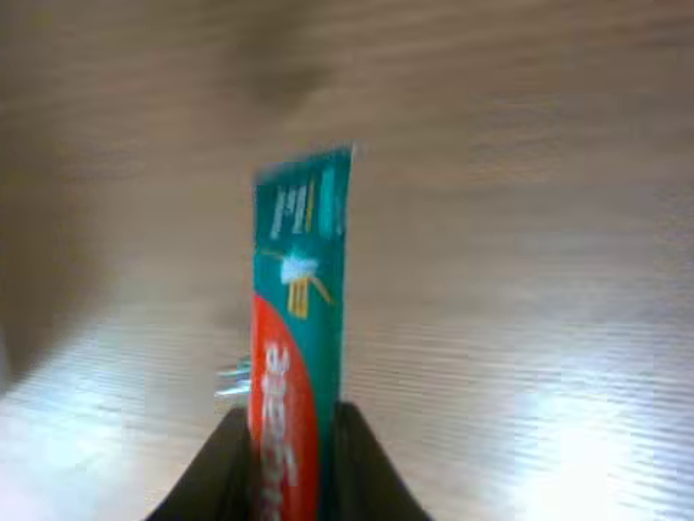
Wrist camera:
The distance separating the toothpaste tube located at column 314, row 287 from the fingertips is 38 mm.
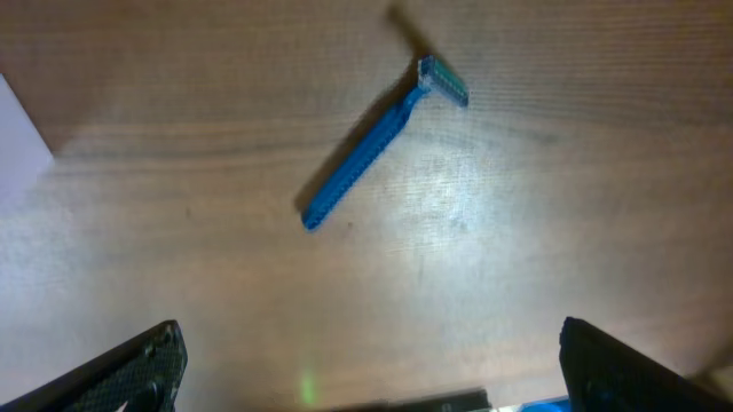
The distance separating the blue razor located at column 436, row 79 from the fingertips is 117 mm.
